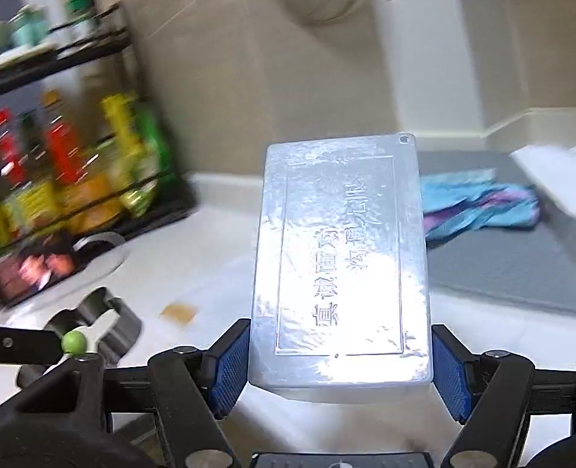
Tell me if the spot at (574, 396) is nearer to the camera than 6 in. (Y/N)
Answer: Y
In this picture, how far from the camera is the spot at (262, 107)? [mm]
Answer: Around 542 mm
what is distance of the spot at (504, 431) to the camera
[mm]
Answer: Around 61 mm
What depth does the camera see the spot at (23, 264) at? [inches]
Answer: Around 24.5 in
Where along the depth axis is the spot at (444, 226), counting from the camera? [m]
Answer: Around 0.399 m
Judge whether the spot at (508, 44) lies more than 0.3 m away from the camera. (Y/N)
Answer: Y
